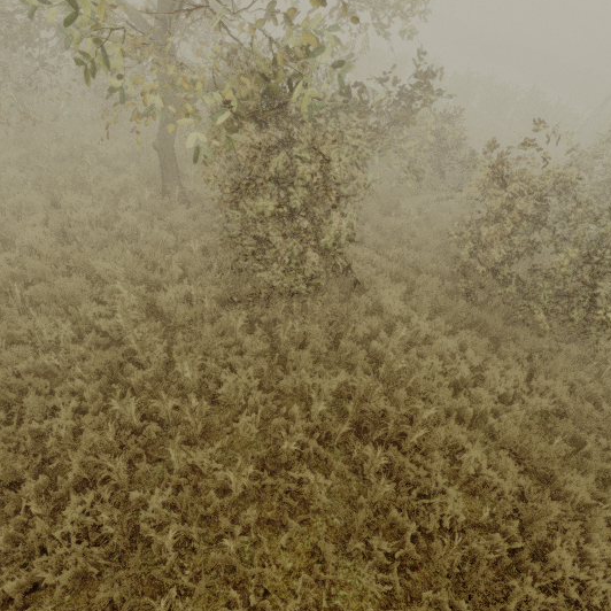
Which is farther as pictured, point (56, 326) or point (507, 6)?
point (507, 6)

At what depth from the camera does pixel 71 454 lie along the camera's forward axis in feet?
15.0

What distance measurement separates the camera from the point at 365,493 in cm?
510

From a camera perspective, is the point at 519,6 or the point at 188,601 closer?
the point at 188,601

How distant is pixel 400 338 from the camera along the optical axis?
6975 millimetres

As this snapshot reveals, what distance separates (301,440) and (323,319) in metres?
2.39

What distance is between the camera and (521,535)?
4953mm

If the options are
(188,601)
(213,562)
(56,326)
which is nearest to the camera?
(188,601)

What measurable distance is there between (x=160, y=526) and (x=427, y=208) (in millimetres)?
10628

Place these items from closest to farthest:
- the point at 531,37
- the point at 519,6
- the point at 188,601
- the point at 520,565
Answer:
1. the point at 188,601
2. the point at 520,565
3. the point at 531,37
4. the point at 519,6

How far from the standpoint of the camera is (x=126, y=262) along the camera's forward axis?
23.3 feet

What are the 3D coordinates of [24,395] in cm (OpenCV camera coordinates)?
(-404, 131, 531)

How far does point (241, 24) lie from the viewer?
4.07 m

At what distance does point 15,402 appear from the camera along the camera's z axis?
17.3 ft

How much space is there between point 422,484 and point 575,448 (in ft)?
10.6

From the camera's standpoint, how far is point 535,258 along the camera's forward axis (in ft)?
31.5

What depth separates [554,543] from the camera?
4449 mm

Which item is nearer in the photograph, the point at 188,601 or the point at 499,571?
the point at 188,601

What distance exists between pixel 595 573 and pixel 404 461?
2601mm

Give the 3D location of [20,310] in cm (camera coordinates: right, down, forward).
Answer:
(-502, 11, 656)

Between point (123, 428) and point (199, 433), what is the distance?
41.8 inches
